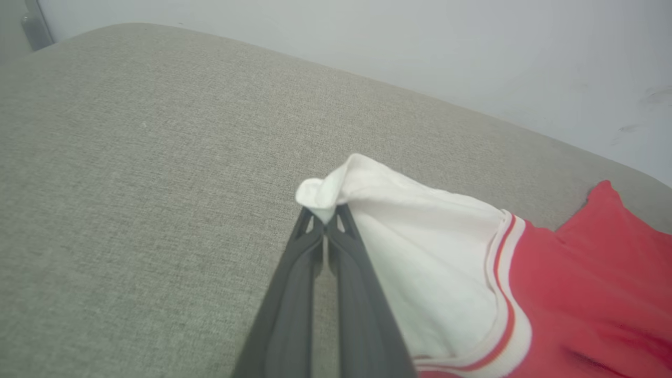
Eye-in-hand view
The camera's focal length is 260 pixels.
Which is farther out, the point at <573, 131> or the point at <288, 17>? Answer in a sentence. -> Of the point at <573, 131> and the point at <288, 17>, the more remote from the camera is the point at <573, 131>.
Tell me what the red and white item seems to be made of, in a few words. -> Soft woven or knitted fabric.
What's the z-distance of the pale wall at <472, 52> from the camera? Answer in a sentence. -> The estimated depth of the pale wall at <472, 52> from the camera is 21.3 inches.
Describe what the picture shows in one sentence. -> A dark two-fingered gripper is at the edge of a white and red piece of fabric with striped trim, which lies on a grey textured surface in front of a pale wall.
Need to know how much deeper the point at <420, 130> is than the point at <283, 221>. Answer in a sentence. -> The point at <420, 130> sits deeper in the scene than the point at <283, 221>, by 5.1 inches.
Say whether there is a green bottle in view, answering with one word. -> No
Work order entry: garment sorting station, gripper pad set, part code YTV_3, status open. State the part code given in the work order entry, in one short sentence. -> The part code is YTV_3.
